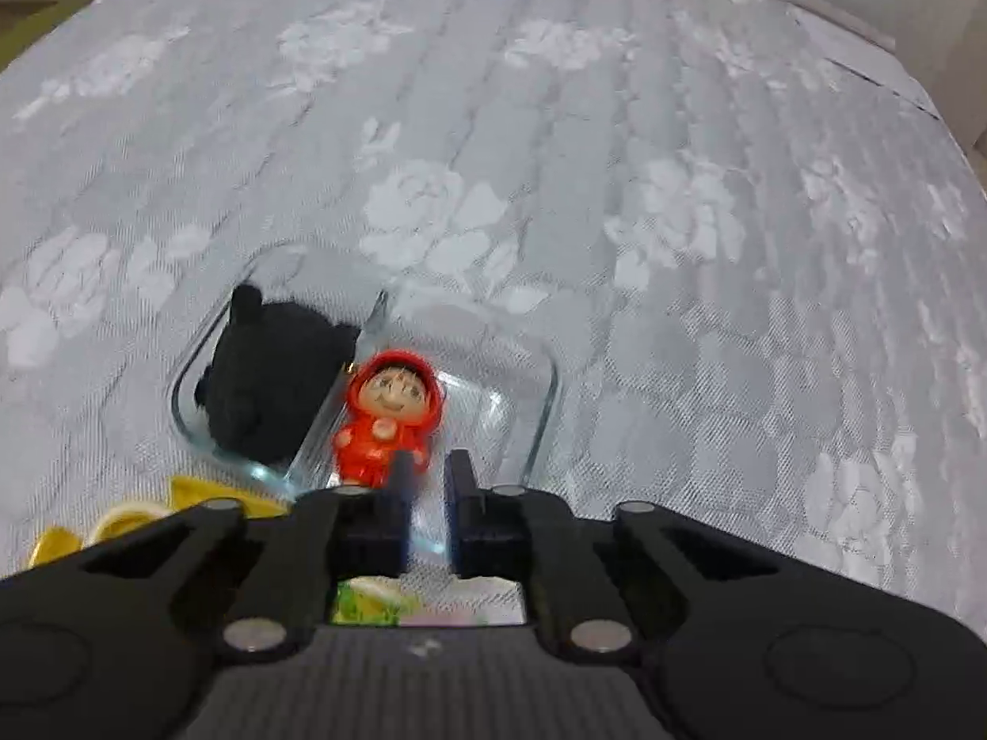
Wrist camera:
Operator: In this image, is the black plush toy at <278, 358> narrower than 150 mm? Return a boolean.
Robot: true
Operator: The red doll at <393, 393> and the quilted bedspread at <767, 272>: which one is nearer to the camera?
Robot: red doll
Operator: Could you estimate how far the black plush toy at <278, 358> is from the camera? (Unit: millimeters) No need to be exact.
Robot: 283
